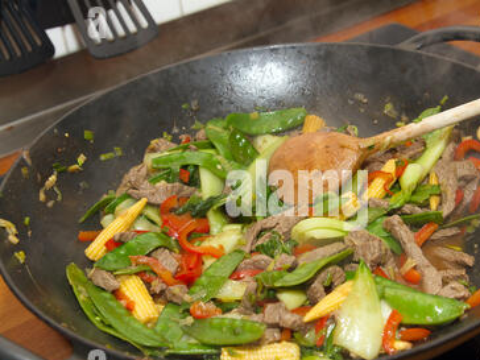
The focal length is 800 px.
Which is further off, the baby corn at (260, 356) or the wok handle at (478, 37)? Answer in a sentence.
Of the baby corn at (260, 356) and the wok handle at (478, 37), the more remote from the camera is the wok handle.
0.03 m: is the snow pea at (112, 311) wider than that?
No
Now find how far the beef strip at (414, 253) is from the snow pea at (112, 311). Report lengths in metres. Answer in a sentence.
The distance from the snow pea at (112, 311) to the beef strip at (414, 253) is 0.181 m.
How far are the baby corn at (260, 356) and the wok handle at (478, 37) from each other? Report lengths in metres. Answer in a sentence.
The distance from the baby corn at (260, 356) to the wok handle at (478, 37) is 0.266 m.
